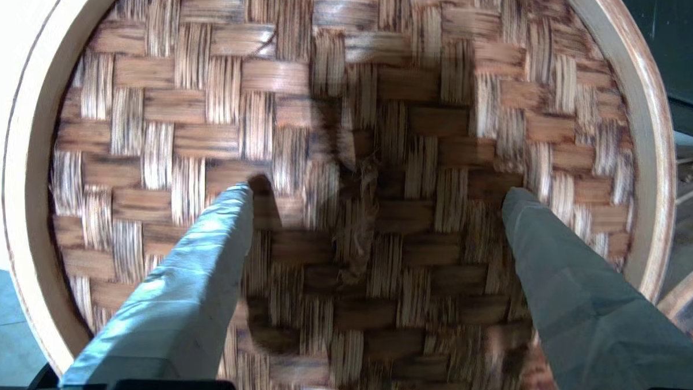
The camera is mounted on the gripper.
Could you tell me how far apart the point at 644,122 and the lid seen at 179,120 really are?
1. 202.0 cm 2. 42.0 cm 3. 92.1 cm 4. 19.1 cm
4
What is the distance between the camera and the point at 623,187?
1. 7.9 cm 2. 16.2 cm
2
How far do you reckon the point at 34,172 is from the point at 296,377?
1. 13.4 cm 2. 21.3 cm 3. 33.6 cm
1
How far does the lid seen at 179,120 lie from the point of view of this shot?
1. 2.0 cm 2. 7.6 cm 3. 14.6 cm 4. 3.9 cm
3
